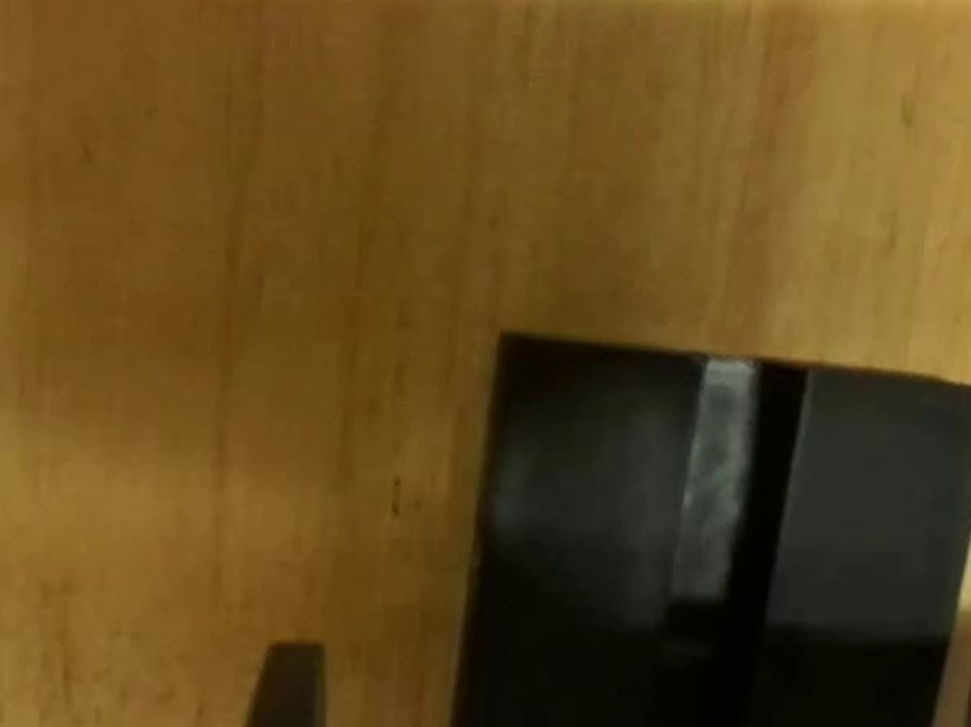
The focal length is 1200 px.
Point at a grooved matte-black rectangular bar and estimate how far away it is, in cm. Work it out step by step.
Location: (726, 510)
Edge pixels: (465, 633), (936, 691)
Size in the image = √((936 − 465)² + (691 − 633)²) = 475 px
Real size ≈ 6.5 cm
Distance = focal length × real size / size in the image = 1200 × 6.5 / 475 = 16.4 cm
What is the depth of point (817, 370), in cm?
15.7
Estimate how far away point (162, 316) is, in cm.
16.2
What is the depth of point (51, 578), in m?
0.169
